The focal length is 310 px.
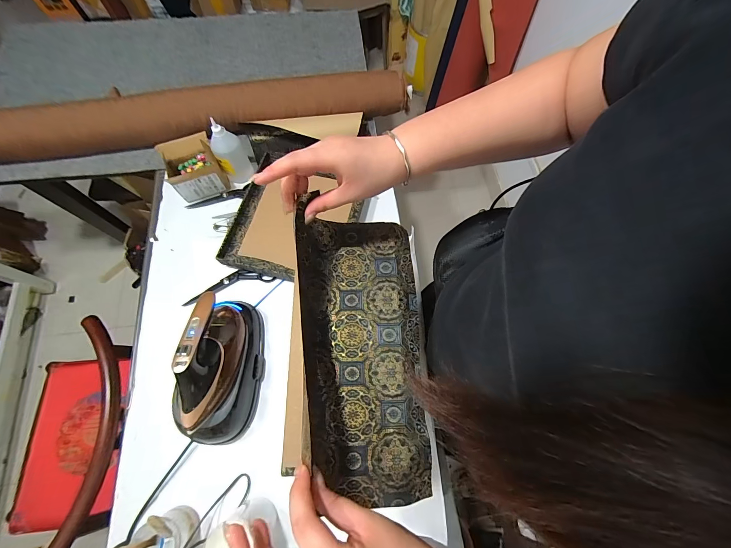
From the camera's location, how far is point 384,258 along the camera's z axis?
44.5cm

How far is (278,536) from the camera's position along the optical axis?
60.2 cm

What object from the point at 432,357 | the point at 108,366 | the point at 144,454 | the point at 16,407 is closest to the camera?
the point at 432,357

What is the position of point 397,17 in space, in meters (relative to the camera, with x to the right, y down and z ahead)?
(0.180, -1.435, 1.735)

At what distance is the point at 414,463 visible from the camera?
355mm

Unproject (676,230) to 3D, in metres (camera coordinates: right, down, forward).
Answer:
(0.156, -0.022, 0.156)

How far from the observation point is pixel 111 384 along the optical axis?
72.5cm

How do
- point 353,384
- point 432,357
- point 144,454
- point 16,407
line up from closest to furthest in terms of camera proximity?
point 353,384 → point 432,357 → point 144,454 → point 16,407

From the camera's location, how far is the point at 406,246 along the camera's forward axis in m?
0.46

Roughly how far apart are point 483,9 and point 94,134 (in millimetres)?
1480

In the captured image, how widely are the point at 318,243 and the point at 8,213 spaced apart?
1.93 metres

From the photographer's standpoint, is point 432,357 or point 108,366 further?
point 108,366

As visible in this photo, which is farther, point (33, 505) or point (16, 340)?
point (16, 340)

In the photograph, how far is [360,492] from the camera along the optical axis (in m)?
0.34

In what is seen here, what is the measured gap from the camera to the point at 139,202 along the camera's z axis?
4.224 ft

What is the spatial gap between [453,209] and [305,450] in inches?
27.05

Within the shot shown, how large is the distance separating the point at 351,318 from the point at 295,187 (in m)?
0.18

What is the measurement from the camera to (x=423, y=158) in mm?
364

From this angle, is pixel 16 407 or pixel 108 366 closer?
pixel 108 366

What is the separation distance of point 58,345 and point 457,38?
2.47m

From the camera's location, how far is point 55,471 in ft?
2.82

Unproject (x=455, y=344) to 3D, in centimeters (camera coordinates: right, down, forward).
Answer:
(10.3, 8.1, 35.8)

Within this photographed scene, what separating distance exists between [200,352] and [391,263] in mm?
425
